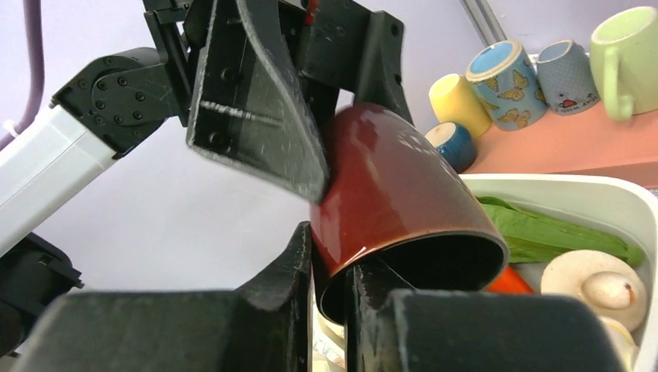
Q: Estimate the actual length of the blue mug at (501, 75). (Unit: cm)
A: 13.5 centimetres
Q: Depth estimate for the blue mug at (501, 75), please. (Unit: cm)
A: 47.1 centimetres
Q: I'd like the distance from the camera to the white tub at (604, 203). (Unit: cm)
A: 32.7 centimetres
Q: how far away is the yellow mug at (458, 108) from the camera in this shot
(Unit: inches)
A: 21.8 inches
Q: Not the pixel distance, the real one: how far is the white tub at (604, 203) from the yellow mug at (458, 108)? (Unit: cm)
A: 27.9 centimetres
